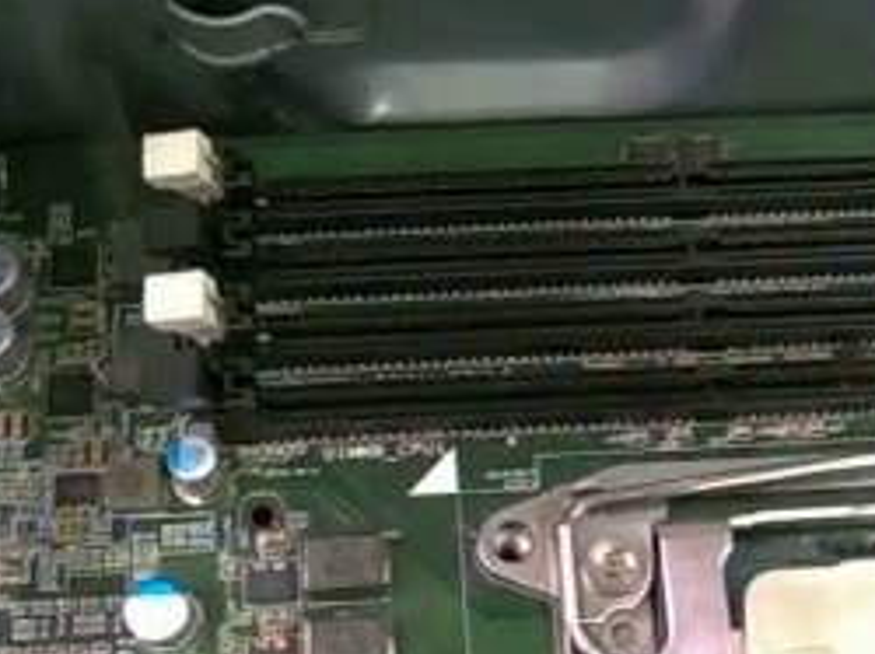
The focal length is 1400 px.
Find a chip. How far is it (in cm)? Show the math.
Pixel: (341, 561)
Edges: (302, 564), (390, 564)
Apparent size = 390 − 302 = 88 px
True size ≈ 1.1 cm
Distance = focal length × true size / apparent size = 1400 × 1.1 / 88 = 17.5 cm
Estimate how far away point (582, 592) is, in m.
0.175
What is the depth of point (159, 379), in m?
0.170
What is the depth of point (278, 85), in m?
0.193
